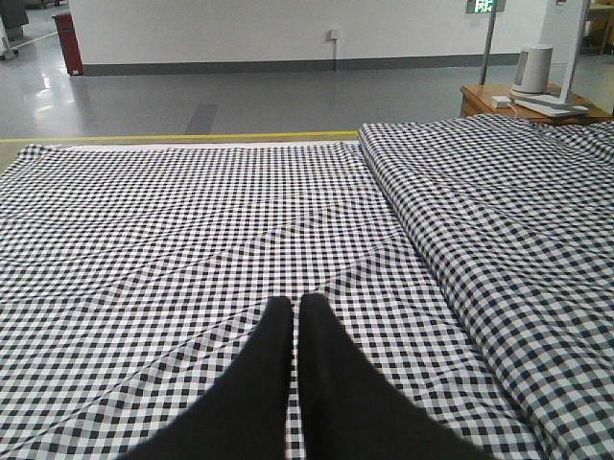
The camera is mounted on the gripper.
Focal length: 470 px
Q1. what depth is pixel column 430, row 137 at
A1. 1.326 metres

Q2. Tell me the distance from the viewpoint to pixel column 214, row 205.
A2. 1.159 metres

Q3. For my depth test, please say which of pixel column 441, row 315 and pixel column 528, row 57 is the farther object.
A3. Pixel column 528, row 57

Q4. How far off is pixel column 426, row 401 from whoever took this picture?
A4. 0.637 metres

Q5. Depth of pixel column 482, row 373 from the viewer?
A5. 0.671 metres

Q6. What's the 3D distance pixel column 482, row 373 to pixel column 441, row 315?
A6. 0.129 metres

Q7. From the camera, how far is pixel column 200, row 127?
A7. 3.419 metres

